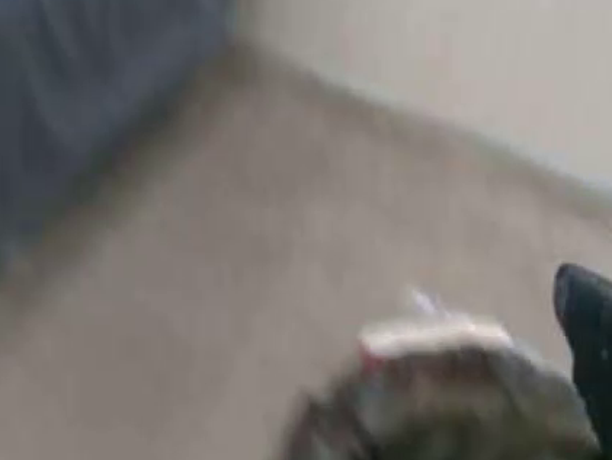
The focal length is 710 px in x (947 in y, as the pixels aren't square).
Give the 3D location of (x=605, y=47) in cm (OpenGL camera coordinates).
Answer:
(43.4, 19.9, -116.1)

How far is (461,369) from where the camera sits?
342 mm

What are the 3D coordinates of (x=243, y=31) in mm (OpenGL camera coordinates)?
(-112, 257, -1261)

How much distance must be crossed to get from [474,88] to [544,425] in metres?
0.912

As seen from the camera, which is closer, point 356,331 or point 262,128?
point 356,331

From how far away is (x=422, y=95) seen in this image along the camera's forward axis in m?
1.235

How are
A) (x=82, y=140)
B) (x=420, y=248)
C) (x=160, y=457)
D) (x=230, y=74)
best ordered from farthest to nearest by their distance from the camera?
(x=230, y=74), (x=420, y=248), (x=82, y=140), (x=160, y=457)

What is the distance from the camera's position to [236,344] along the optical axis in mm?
742

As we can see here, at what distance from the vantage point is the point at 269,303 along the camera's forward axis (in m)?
0.802

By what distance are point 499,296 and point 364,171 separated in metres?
0.237

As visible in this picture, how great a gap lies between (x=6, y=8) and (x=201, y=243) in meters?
0.359

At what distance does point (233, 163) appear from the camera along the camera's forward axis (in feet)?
3.232

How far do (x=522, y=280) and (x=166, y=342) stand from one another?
0.493 metres

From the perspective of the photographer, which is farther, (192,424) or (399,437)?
(192,424)

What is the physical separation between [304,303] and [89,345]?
25.6cm

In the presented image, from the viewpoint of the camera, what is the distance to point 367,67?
1238 mm

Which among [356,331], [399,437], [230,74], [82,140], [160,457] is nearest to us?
[399,437]

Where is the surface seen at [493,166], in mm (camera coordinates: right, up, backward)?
(287, 71, -1196)

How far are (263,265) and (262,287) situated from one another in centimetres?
3.3

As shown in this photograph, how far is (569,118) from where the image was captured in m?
1.205

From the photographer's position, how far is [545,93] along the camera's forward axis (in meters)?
1.200

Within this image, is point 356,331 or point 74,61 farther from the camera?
point 356,331

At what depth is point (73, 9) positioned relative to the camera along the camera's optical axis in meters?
0.628
